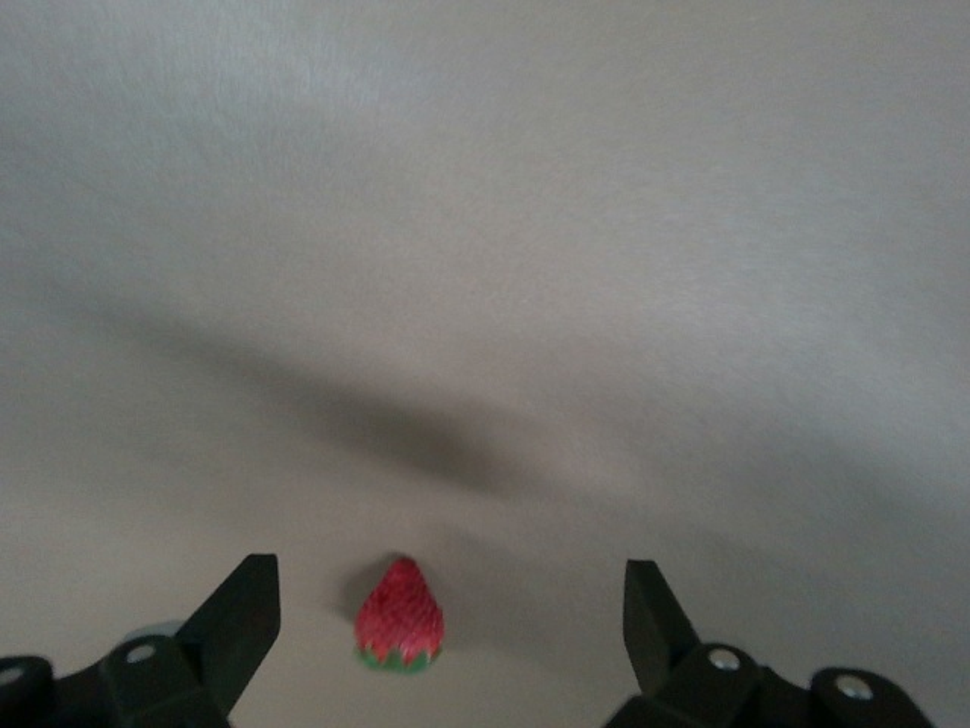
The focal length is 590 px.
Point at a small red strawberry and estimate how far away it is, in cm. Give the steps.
Location: (400, 616)
Endpoints: (372, 667), (429, 589)
Size in pixels = sqrt((429 - 372)**2 + (667 - 589)**2) = 97 px
True size ~ 3.6 cm
Distance from the camera = focal length * true size / size in pixels = 590 * 3.6 / 97 = 21.9 cm
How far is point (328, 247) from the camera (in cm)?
19.0
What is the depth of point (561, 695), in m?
0.229
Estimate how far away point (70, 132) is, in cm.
18.3
